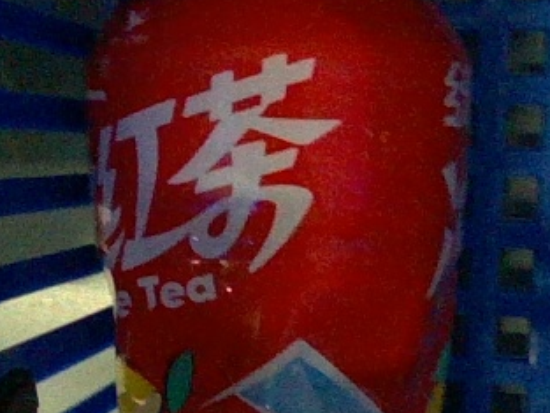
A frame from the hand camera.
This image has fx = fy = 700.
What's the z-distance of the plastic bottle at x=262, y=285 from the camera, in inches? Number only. 4.0
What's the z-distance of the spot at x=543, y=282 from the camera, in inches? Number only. 5.9
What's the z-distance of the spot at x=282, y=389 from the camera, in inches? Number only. 4.0
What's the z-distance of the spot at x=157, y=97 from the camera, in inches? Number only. 4.0
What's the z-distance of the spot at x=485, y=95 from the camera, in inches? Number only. 5.8
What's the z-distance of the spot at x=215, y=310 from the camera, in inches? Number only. 4.0
